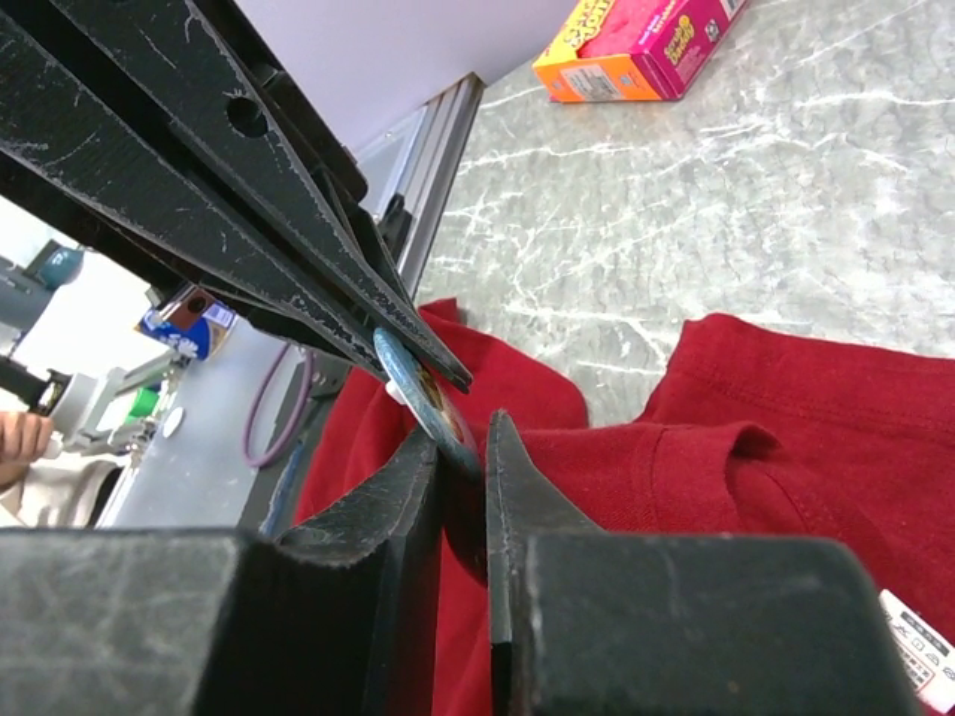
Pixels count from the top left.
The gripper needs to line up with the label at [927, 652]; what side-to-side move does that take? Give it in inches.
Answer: Right: 5.1 inches
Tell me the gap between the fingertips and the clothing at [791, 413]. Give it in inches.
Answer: Roughly 5.8 inches
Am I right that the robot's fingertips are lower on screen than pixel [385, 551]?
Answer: No
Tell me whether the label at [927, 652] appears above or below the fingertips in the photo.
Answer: Below
